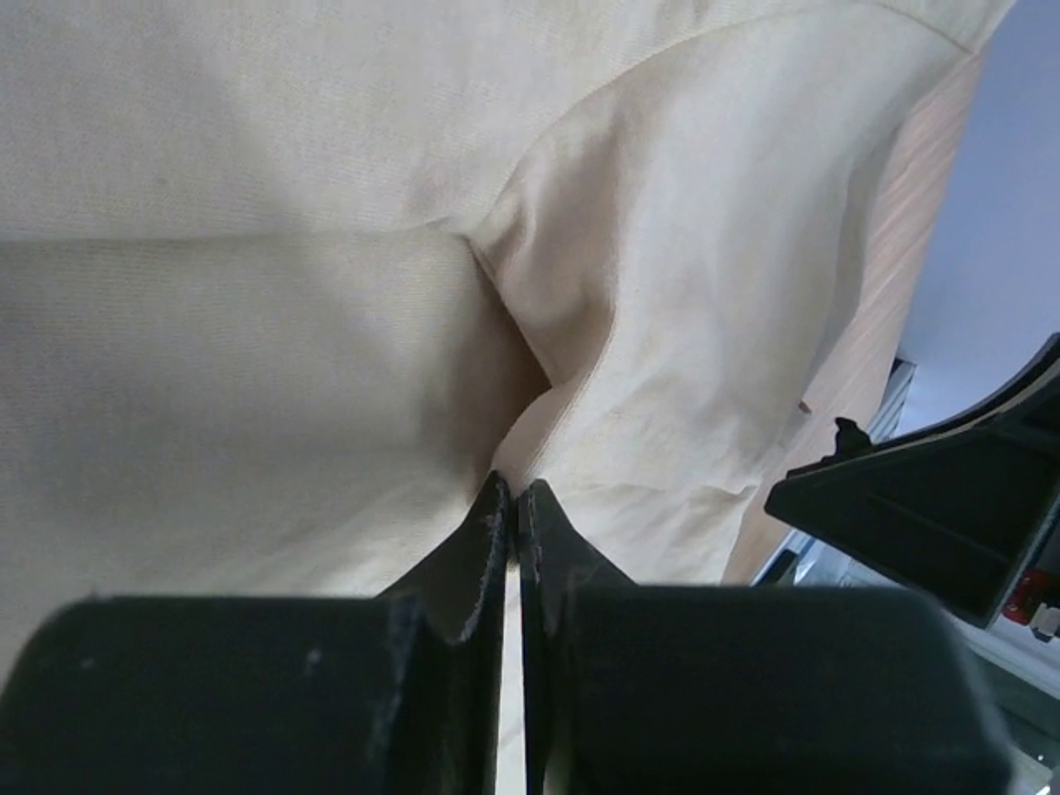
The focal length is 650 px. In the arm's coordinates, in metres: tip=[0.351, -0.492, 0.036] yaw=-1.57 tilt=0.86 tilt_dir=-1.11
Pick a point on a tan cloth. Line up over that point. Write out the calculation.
Tan cloth: pixel (355, 252)
Going straight down, the gripper lands at: (481, 459)
Offset right in the picture ≈ -0.028 m
Offset up in the picture ≈ 0.058 m
Picture right, in the arm's axes = (cos(yaw), sin(yaw)) = (cos(-1.57), sin(-1.57)) = (0.001, -1.000)
Picture up, in the arm's axes = (-sin(yaw), cos(yaw)) = (1.000, 0.001)
Move = offset right × picture right + offset up × picture up = -0.028 × (0.001, -1.000) + 0.058 × (1.000, 0.001) = (0.058, 0.028) m
New position = tip + move = (0.351, -0.492) + (0.058, 0.028) = (0.409, -0.464) m
Distance to move = √(0.058² + 0.028²) = 0.064 m
Already lined up (within 0.02 m)? 0.064 ≥ 0.02, so no
